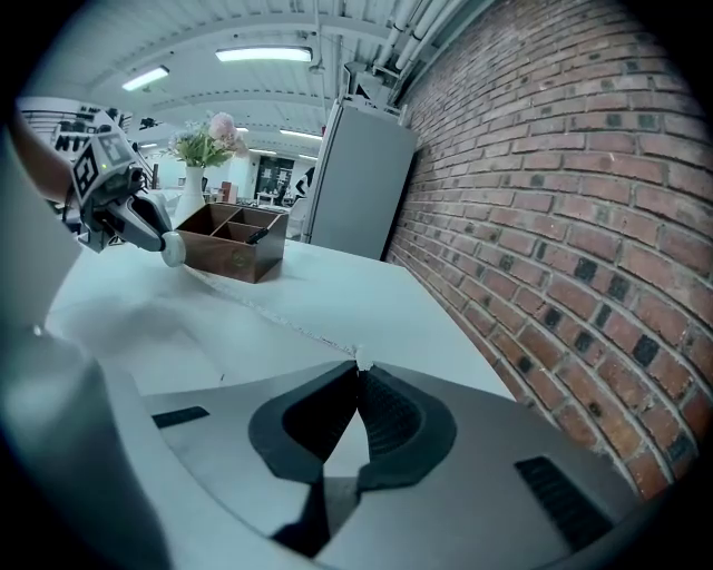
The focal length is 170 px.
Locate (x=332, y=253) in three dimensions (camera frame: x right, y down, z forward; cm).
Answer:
(-9.2, -9.7, 57.2)

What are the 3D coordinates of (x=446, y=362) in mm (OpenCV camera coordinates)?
(132, 124, 227)

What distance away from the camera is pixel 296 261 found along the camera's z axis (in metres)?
0.429

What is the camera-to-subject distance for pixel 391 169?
0.910 metres

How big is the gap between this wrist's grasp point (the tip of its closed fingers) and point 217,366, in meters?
0.143

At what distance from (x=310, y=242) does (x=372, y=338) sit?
36.77 inches

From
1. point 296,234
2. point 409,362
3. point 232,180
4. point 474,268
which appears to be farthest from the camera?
point 232,180

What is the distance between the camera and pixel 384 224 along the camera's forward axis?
105.4 cm

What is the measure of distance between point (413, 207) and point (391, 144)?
1.366 ft

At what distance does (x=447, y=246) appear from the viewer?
610 mm

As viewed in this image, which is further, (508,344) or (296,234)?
(296,234)

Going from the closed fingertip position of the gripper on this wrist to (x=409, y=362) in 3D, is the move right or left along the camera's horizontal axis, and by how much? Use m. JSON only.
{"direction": "right", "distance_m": 0.076}

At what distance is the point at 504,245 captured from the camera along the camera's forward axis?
37.2cm

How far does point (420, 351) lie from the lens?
23.9 cm

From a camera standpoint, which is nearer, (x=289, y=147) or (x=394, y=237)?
(x=394, y=237)

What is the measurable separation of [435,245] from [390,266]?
0.248 m

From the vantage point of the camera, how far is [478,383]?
196mm

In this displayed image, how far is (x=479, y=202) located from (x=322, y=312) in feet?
1.952

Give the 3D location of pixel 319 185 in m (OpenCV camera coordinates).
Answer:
(-0.237, -0.567, 0.906)

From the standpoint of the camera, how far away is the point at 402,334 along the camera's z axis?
268 millimetres

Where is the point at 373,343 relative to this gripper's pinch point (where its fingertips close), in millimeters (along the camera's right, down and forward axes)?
(28, 36, 127)

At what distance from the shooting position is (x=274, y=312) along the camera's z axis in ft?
0.764

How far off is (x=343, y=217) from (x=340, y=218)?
22 mm

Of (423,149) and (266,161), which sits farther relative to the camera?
(266,161)

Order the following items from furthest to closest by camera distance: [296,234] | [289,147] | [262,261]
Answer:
[289,147]
[296,234]
[262,261]

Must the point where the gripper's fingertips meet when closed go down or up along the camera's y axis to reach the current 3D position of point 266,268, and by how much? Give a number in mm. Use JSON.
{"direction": "up", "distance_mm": 79}

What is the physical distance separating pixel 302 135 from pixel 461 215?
15.663ft
